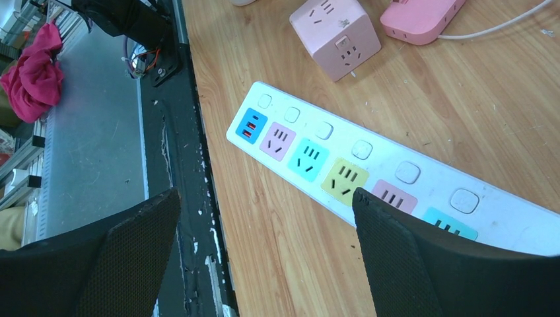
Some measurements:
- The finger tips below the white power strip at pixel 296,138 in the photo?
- yes
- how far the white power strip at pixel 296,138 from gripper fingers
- 14.2 centimetres
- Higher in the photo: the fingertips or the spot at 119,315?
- the fingertips
